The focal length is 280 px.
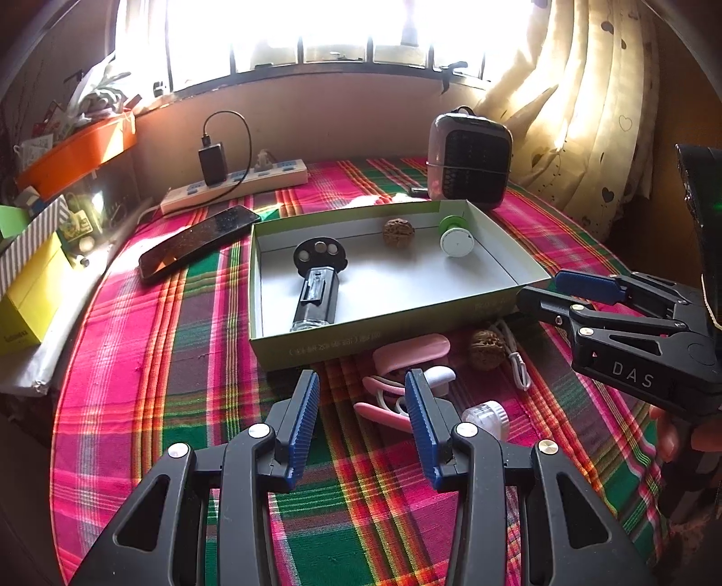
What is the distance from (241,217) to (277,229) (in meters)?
0.093

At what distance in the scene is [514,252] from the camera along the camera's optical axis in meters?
0.242

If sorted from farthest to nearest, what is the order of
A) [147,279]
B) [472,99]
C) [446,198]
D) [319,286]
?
[472,99]
[446,198]
[147,279]
[319,286]

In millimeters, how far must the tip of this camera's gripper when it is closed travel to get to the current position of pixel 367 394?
45

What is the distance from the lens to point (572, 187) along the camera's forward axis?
559 mm

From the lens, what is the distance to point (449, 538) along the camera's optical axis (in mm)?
105

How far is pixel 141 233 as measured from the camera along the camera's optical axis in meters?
0.335

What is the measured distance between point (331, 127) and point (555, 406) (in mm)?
592

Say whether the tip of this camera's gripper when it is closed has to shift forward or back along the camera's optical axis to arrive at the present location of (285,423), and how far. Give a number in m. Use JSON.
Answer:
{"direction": "back", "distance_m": 0.048}

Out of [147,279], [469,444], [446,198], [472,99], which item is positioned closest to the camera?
[469,444]

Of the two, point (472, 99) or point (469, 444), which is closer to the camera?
point (469, 444)

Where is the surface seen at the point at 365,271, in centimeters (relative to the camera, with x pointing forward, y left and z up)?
(25.2, -0.4, 3.2)

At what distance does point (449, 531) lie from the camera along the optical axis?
0.354 feet

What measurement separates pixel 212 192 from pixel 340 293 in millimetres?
311

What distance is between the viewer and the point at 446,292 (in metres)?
0.236

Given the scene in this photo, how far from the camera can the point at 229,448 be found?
6.7 cm

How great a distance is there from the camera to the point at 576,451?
0.425ft

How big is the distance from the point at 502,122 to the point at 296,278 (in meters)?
0.596

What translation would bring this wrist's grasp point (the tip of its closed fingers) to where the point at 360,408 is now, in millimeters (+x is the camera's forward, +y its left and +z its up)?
(17, 0, -22)

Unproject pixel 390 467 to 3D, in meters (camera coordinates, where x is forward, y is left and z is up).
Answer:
(0.137, -0.016, -0.090)

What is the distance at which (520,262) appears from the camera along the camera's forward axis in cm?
23.6

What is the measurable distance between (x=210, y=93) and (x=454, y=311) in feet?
1.946

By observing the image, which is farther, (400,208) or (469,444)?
(400,208)

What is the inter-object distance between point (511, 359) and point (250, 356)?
188mm

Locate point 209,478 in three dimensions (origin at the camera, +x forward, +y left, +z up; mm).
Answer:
(62, 45, -51)

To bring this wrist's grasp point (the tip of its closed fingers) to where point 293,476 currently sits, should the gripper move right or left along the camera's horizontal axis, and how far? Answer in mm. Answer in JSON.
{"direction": "left", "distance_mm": 19}

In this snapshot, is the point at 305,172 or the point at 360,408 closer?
the point at 360,408
